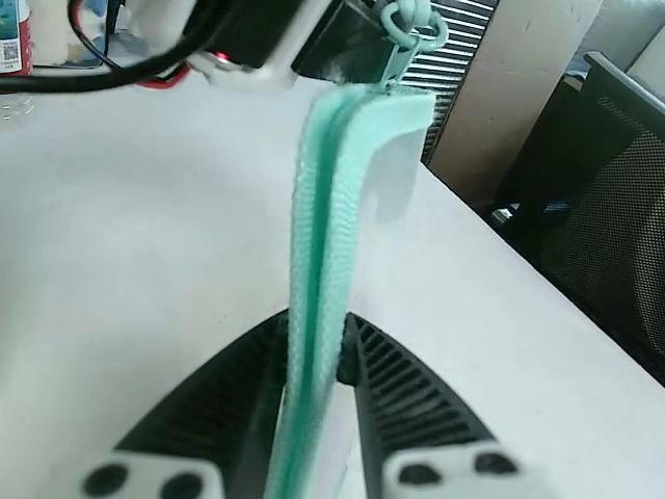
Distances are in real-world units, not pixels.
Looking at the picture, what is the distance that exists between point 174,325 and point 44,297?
76mm

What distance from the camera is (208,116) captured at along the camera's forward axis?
0.489 m

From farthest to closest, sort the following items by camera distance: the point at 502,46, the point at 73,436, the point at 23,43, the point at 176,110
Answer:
the point at 502,46
the point at 176,110
the point at 23,43
the point at 73,436

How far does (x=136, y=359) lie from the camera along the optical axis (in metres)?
0.281

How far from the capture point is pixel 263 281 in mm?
366

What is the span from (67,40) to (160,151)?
12.9 centimetres

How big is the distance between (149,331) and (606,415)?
0.395 metres

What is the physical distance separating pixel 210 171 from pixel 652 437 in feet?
1.537

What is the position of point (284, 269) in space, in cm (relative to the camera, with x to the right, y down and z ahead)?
(-3.5, 2.2, 38.5)

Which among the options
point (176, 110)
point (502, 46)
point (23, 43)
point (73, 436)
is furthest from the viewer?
point (502, 46)

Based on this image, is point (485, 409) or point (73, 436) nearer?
point (73, 436)

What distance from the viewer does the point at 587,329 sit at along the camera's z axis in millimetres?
501

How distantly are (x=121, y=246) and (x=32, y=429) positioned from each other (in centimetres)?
13.3

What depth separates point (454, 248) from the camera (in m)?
0.510

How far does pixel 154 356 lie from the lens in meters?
0.286

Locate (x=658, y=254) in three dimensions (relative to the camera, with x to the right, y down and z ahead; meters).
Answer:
(0.425, 0.015, 0.606)

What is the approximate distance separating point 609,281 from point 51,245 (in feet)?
2.239

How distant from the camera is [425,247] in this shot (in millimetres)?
491

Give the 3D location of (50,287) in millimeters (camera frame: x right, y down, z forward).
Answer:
(-168, 27, 288)

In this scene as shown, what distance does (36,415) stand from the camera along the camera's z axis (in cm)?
23.8

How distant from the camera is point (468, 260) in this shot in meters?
0.504

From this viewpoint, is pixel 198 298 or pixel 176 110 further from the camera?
pixel 176 110
